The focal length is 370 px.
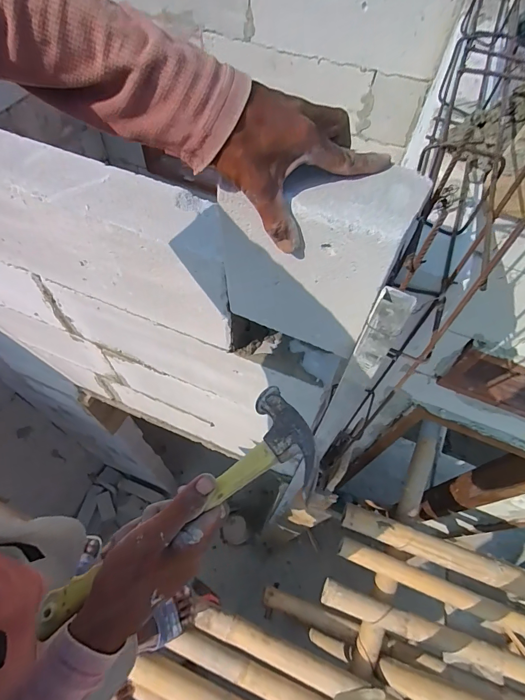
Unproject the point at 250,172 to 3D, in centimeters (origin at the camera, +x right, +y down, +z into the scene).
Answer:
(-0.9, -13.6, 28.2)

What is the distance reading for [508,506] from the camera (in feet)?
4.441

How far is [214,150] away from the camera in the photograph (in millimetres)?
270

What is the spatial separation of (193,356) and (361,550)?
3.040 ft

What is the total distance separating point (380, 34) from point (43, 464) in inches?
98.27

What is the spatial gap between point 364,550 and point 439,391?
1.917ft

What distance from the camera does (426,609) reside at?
3.668 feet

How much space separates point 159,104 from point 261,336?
39.5 centimetres

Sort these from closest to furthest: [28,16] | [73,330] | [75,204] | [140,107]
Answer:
[28,16] < [140,107] < [75,204] < [73,330]

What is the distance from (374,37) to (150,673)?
1.839 metres

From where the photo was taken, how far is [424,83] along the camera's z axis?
3.486ft

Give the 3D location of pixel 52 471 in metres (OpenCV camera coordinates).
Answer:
(-1.280, 0.737, 2.245)

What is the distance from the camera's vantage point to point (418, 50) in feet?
3.293

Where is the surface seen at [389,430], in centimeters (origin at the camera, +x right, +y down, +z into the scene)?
(42.3, 26.6, 122.7)

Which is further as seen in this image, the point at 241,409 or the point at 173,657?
the point at 173,657

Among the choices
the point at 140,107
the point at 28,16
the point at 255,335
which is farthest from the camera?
the point at 255,335

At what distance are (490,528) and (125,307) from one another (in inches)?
67.57

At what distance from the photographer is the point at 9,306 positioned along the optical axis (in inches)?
33.40

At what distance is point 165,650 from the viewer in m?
1.031

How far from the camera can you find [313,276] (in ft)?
1.199

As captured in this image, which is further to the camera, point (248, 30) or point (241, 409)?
point (248, 30)

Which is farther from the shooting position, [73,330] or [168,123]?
[73,330]

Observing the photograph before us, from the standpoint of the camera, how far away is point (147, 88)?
0.243m
